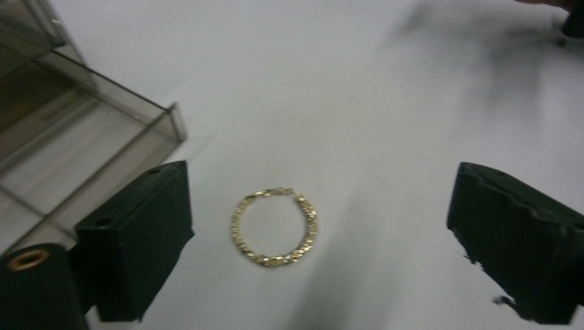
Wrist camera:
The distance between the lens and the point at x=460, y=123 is 211 mm.
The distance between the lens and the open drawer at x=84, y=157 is 173 mm.
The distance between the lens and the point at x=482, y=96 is 228 mm.
